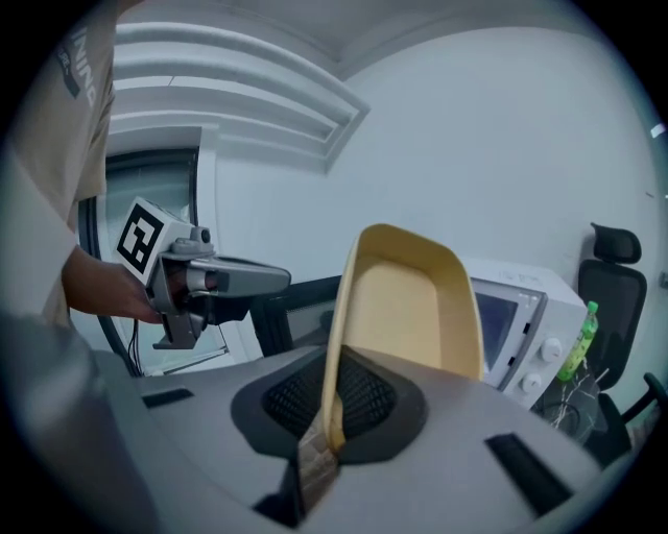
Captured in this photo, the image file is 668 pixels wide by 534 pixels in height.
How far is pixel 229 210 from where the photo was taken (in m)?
0.868

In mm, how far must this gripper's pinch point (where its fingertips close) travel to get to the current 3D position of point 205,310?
158

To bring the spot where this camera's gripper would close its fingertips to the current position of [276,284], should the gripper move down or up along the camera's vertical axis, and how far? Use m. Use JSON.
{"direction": "up", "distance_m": 0.033}

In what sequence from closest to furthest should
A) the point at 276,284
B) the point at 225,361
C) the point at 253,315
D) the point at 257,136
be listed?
the point at 276,284 → the point at 253,315 → the point at 257,136 → the point at 225,361

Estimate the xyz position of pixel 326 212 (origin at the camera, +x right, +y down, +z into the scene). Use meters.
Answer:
(-0.071, -0.487, 1.369)

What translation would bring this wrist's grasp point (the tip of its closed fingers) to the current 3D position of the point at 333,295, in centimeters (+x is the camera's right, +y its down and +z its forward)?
(0.6, 1.2, 23.5)

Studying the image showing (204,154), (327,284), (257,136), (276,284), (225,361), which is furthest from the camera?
(225,361)

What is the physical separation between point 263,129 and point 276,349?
1408 mm

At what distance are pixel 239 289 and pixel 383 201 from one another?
42.22 inches

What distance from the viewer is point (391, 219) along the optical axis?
38.97 inches

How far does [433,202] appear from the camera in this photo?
777 mm

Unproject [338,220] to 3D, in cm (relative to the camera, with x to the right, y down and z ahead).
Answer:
(4.1, -39.9, 133.9)

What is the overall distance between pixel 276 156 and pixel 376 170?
754 millimetres

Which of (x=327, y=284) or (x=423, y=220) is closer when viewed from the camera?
(x=327, y=284)

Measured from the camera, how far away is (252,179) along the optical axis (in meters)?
0.933

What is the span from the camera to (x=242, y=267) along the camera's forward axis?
14.3 cm

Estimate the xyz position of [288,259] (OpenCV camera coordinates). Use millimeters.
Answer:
(-354, -55, 1192)

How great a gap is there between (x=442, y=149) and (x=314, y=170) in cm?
99.1

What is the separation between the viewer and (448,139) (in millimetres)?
616

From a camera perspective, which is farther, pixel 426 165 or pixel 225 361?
pixel 225 361

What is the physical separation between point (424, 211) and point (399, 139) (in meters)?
0.515

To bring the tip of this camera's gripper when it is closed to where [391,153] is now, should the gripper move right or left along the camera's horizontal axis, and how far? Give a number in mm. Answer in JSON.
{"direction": "right", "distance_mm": 392}

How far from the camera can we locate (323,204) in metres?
1.338

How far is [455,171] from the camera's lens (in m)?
0.647

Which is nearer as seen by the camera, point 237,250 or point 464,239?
point 464,239

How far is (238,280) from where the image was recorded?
0.140 m

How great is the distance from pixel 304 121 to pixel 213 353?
2.126 meters
